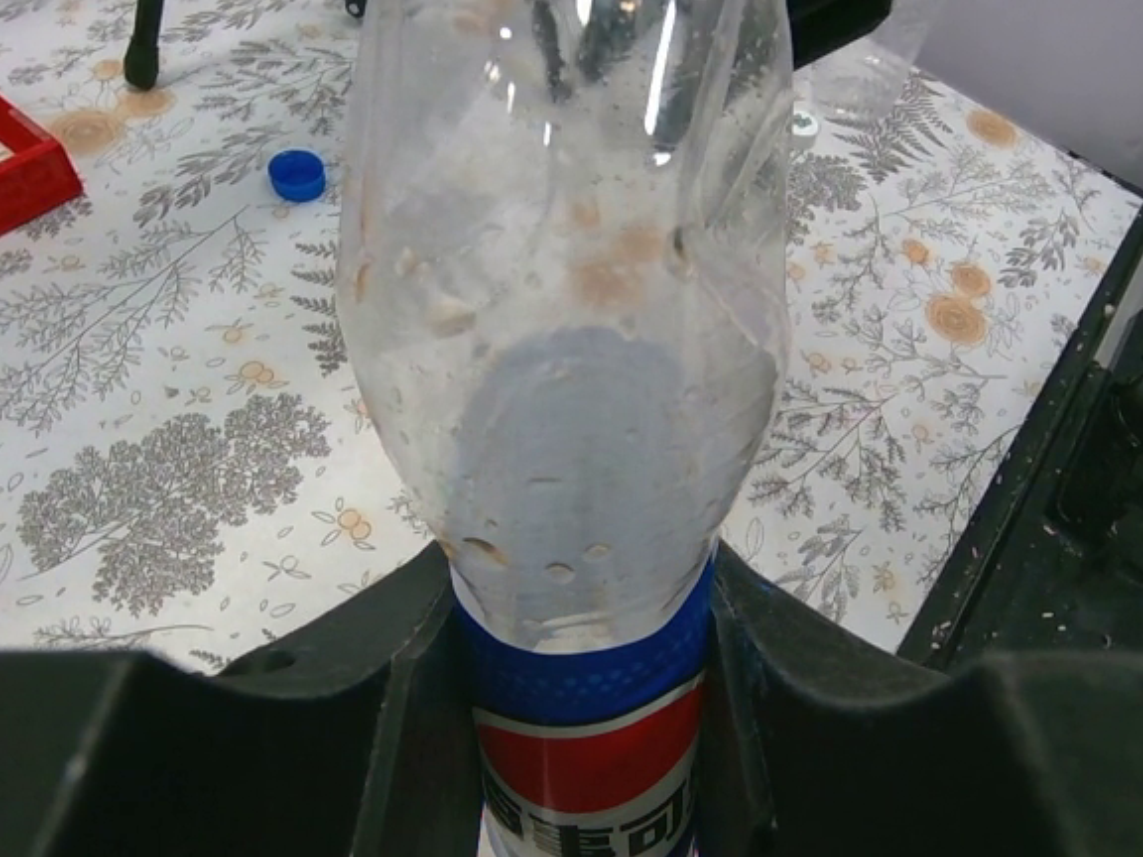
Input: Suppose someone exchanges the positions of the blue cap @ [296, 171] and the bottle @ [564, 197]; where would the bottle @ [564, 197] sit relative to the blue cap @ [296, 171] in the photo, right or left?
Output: left
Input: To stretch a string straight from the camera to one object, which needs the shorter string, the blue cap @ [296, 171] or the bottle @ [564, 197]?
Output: the bottle
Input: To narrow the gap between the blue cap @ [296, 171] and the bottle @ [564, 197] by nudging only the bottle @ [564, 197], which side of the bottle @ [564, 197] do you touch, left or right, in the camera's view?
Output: right
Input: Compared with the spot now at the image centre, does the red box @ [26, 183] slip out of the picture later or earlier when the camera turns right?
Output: earlier
